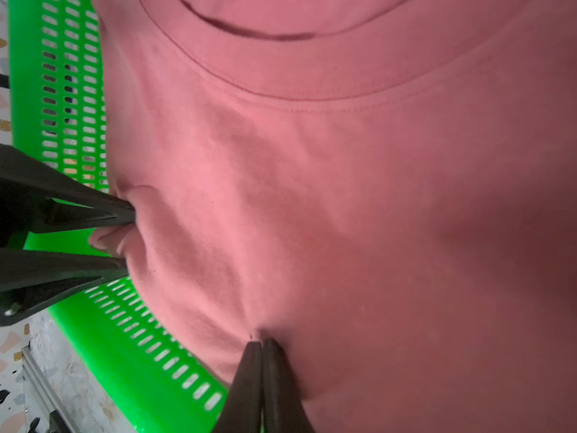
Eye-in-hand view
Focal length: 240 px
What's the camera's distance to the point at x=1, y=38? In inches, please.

Approx. 16.4 inches.

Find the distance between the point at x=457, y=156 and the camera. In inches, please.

Approx. 2.8 inches.

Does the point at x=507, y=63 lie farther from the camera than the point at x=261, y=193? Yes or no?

No.

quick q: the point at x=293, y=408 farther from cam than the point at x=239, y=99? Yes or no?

No.

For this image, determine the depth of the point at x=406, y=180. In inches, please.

Approx. 3.0 inches.

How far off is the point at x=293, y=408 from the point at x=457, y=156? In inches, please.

Approx. 3.0 inches.

